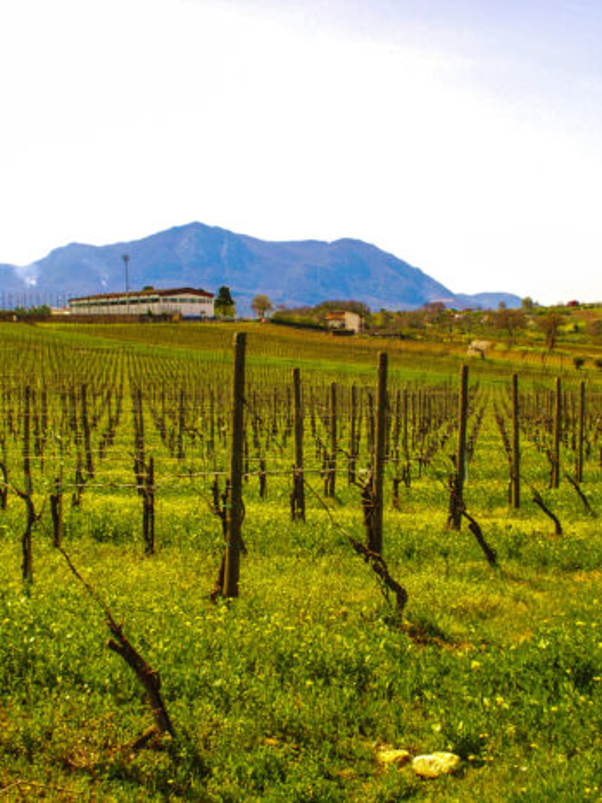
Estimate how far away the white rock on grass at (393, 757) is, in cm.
536.7
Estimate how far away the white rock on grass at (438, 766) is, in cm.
520.3
